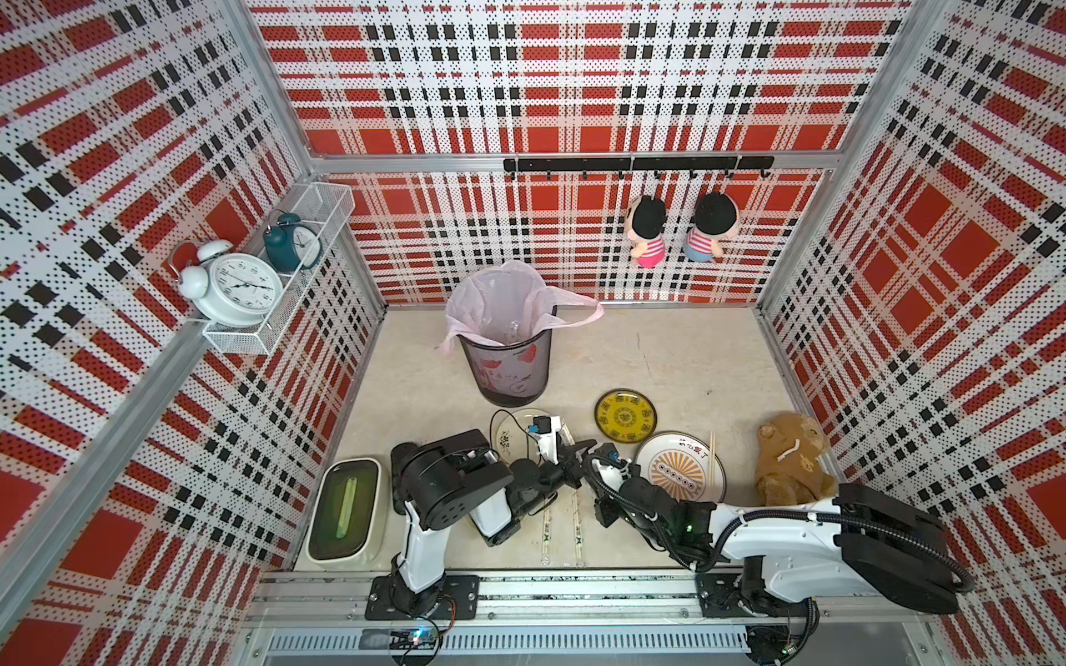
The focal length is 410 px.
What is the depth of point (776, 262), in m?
1.161
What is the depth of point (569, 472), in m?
0.763
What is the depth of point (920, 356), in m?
0.748
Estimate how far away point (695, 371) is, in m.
1.087
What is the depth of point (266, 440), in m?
0.797
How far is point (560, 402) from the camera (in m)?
1.032
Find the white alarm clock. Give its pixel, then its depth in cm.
(236, 289), 63.8 cm
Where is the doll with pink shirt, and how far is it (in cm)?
(647, 217), 96.2 cm
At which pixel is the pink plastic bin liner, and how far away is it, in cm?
(511, 303), 98.7 cm
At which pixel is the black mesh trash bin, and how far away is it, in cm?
(508, 375), 89.1 cm
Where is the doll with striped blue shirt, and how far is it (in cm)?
(717, 218), 93.9 cm
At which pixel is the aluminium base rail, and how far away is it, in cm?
(518, 614), 74.6 cm
